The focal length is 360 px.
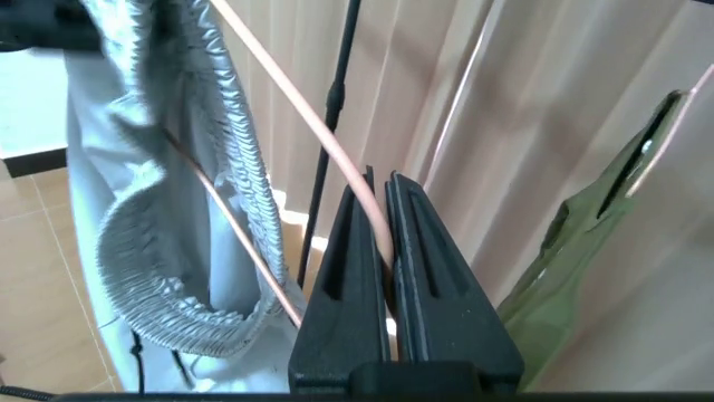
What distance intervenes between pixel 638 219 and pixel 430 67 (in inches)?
18.62

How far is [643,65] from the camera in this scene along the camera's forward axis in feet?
1.680

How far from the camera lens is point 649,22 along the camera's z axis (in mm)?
487

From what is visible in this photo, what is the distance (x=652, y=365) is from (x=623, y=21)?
636 mm

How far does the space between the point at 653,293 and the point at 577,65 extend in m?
0.431

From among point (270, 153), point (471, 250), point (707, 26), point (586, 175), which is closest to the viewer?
point (707, 26)

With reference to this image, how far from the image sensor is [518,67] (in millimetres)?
629

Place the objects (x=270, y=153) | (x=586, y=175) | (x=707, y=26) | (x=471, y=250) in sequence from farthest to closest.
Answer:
(x=270, y=153) → (x=471, y=250) → (x=586, y=175) → (x=707, y=26)

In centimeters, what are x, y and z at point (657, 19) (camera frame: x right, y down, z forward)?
(41.5, -24.7, 48.0)

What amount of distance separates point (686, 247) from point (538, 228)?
23.1 centimetres

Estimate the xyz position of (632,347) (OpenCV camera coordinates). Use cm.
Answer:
(55.5, 29.1, 70.1)

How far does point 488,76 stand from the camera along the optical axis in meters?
0.669

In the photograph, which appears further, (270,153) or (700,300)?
(270,153)

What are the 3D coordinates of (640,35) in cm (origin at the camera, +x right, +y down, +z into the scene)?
(40.7, -23.4, 49.8)

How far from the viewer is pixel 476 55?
0.666m

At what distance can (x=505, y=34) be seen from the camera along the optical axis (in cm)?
61.6

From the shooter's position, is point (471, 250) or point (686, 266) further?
point (471, 250)

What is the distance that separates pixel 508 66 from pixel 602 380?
2.296 ft

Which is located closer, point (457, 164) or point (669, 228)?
point (669, 228)

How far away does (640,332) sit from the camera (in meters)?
0.678

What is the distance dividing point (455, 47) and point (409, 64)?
0.365ft

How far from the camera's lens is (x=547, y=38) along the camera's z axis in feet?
1.896

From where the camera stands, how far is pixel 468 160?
2.559 ft
